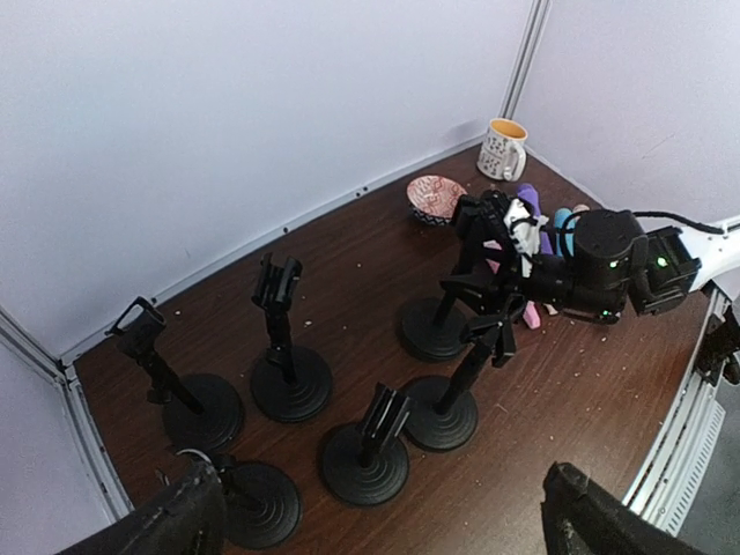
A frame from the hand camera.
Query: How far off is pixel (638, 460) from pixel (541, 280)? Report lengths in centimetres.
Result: 37.5 centimetres
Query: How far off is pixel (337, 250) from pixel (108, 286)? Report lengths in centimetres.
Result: 38.9 centimetres
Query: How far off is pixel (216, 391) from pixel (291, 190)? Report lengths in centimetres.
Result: 36.9 centimetres
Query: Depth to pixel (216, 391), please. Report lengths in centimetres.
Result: 48.0 centimetres
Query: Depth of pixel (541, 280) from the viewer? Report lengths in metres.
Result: 0.388 metres
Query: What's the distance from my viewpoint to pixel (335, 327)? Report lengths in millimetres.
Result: 578 millimetres
